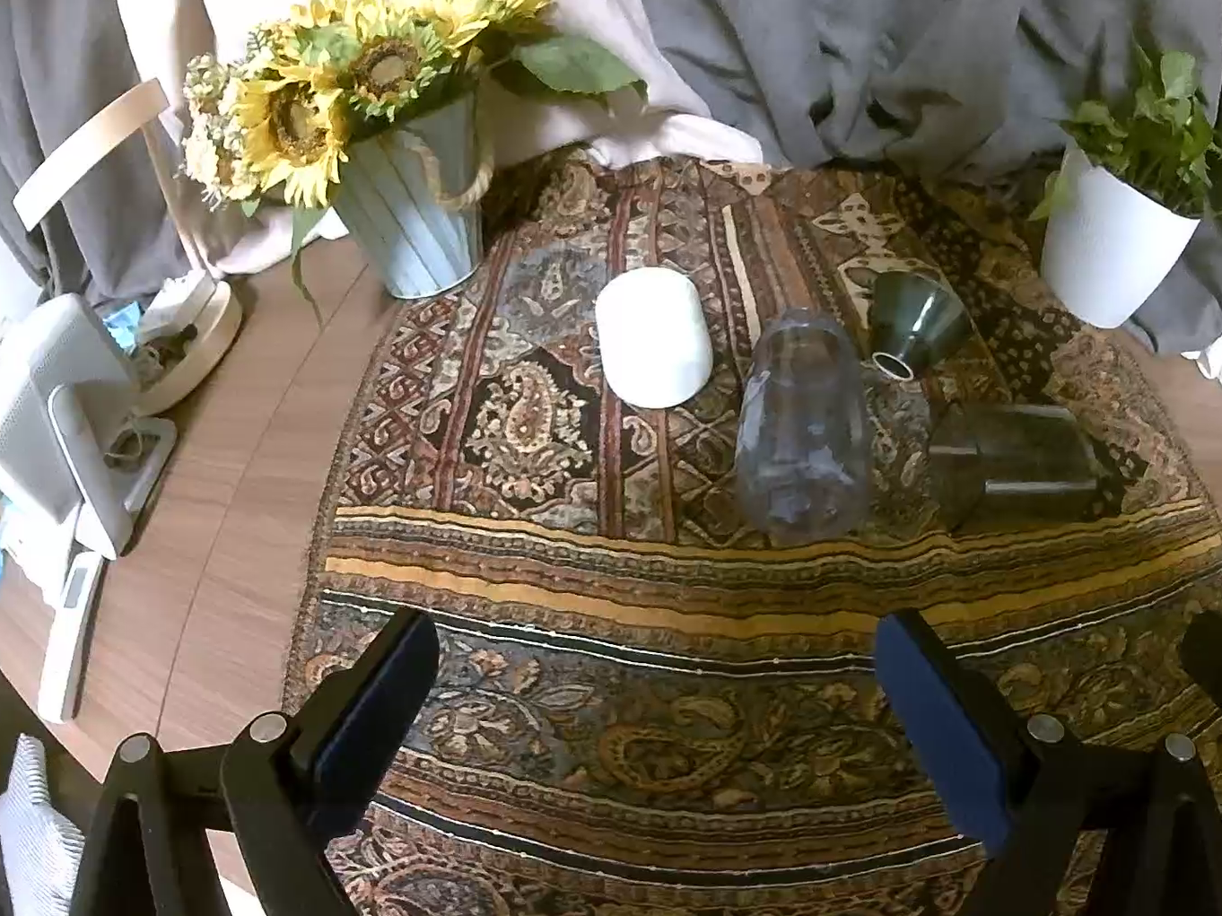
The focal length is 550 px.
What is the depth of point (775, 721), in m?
0.233
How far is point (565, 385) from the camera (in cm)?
36.1
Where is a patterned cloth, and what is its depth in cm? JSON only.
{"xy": [662, 622], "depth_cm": 26.6}
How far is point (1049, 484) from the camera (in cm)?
24.2
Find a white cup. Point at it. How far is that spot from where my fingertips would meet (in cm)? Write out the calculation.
Where the fingertips would meet: pixel (654, 600), depth: about 13.1 cm
White cup: pixel (655, 339), depth: about 30.5 cm
Forward = object depth - fingertip depth = 30.5 - 13.1 = 17.4 cm
Right of the fingertips: about 0.0 cm
Down from the fingertips: about -10.0 cm
Distance = sqrt(forward^2 + right^2 + down^2) = sqrt(17.4^2 + 0.0^2 + (-10.0)^2) = 20.1 cm
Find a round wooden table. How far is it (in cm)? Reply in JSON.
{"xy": [231, 496], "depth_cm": 32.5}
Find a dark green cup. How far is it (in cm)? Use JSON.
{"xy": [918, 326], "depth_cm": 32.0}
